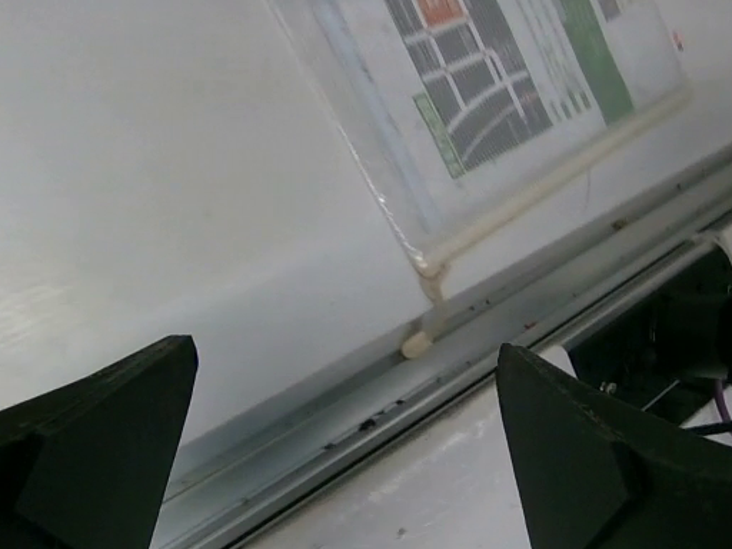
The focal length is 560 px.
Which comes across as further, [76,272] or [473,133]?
[473,133]

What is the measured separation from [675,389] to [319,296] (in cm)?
31.2

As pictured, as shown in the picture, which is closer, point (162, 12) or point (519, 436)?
point (519, 436)

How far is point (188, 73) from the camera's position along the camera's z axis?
0.315 meters

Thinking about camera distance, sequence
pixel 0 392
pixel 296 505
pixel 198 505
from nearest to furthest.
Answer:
1. pixel 0 392
2. pixel 198 505
3. pixel 296 505

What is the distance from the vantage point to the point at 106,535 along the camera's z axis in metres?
0.101

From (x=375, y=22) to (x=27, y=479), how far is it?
1.157 ft

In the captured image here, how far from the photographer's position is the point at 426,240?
1.211ft

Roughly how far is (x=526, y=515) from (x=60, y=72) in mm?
299

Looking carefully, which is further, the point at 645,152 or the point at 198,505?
the point at 645,152

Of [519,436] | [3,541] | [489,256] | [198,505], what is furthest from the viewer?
[489,256]

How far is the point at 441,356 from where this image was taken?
382 mm

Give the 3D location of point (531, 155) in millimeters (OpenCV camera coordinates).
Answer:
(120, -87, 412)

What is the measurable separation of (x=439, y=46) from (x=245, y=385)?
0.258m

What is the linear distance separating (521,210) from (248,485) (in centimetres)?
25.9

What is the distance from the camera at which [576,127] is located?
43.3 cm

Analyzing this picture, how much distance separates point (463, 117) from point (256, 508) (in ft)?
0.934

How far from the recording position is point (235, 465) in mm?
313

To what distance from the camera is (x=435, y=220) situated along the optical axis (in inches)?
14.69

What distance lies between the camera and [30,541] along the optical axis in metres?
0.078

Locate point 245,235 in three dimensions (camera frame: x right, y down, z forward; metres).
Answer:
(-0.069, -0.022, 0.320)

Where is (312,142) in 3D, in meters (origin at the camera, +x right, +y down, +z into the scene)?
(-0.033, -0.080, 0.343)

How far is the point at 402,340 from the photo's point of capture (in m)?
0.364
